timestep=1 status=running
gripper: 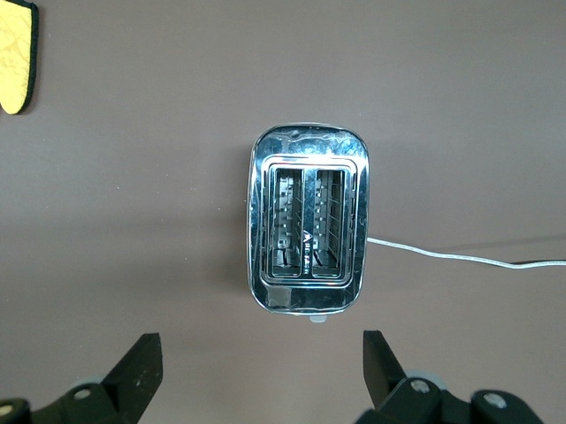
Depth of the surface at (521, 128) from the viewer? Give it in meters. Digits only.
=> 0.61
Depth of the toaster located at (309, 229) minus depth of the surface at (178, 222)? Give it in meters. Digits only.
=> -0.17
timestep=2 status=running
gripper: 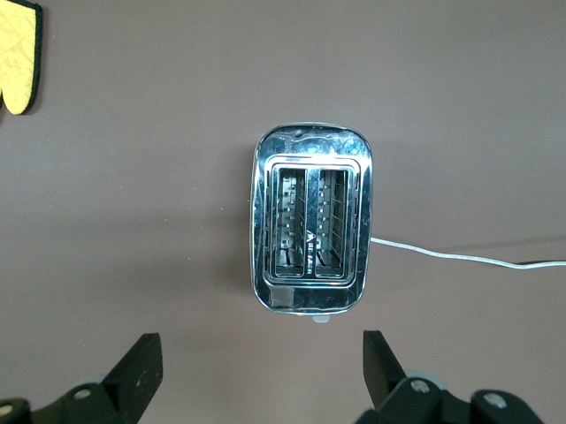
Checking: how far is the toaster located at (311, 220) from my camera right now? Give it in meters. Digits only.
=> 0.44
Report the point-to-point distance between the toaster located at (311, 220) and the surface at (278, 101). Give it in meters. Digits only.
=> 0.26
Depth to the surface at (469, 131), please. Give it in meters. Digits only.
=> 0.61
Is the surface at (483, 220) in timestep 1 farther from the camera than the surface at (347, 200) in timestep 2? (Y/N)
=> Y
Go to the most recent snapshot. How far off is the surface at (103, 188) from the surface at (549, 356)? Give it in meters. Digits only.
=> 0.90
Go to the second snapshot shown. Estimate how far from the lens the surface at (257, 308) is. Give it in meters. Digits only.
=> 0.63
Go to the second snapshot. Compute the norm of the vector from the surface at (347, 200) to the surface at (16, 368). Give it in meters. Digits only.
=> 0.69
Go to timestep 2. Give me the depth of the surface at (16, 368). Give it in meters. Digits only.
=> 0.64
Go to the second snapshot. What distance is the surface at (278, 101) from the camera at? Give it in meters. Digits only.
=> 0.59
